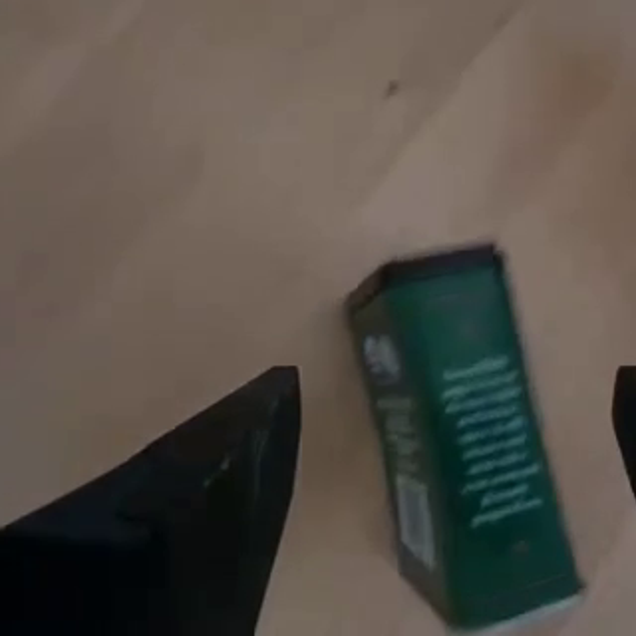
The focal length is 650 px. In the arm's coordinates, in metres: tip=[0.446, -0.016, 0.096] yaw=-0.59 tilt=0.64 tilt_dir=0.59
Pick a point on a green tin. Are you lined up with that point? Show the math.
Green tin: pixel (462, 432)
Spot straight below the gripper: (403, 406)
Error right in the picture ≈ 0.011 m
Error up in the picture ≈ -0.006 m
Picture right, in the arm's axes = (cos(yaw), sin(yaw)) = (cos(-0.59), sin(-0.59)) = (0.831, -0.556)
Picture up, in the arm's axes = (-sin(yaw), cos(yaw)) = (0.556, 0.831)
Move = error right × picture right + error up × picture up = 0.011 × (0.831, -0.556) + (-0.006) × (0.556, 0.831) = (0.006, -0.011) m
Goal = tip + move = (0.446, -0.016) + (0.006, -0.011) = (0.452, -0.027) m
Length of the move = √(0.006² + (-0.011)²) = 0.013 m
Lined up (within 0.02 m)? 0.013 < 0.02, so yes
